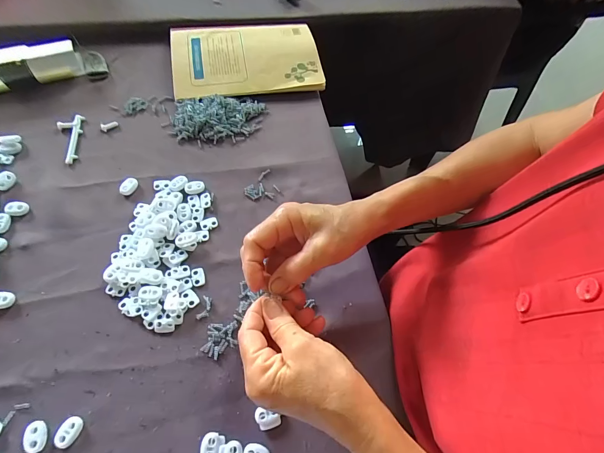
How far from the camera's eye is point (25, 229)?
35.8cm

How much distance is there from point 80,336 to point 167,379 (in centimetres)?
9.4

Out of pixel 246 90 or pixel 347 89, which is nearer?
pixel 246 90

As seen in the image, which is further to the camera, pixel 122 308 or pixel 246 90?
pixel 246 90

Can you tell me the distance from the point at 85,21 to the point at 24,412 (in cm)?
54.7

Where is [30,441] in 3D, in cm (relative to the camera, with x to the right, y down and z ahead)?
(-21.9, 17.3, 26.9)

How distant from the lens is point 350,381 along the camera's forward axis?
214 millimetres

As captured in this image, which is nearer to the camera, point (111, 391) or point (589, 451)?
point (589, 451)

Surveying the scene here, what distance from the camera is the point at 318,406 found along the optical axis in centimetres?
20.7

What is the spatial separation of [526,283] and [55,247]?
1.414 feet

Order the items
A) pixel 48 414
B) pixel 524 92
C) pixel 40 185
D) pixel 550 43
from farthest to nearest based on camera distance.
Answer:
pixel 524 92
pixel 550 43
pixel 40 185
pixel 48 414

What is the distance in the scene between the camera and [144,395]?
0.292 m

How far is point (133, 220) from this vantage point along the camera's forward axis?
14.36 inches

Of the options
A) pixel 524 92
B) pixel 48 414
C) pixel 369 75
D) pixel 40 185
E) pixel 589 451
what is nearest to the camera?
pixel 589 451

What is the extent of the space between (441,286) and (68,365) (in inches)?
13.73

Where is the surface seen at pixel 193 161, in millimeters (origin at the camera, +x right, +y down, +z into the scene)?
(-135, -81, 412)

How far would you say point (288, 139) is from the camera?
1.436ft

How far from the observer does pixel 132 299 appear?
32.4cm

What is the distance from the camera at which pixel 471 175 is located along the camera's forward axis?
1.033 ft

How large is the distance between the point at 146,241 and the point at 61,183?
13.7 cm

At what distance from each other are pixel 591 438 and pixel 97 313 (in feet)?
1.213

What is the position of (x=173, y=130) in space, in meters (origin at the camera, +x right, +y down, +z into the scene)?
(-0.166, -0.125, 0.429)

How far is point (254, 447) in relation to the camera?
0.905 feet
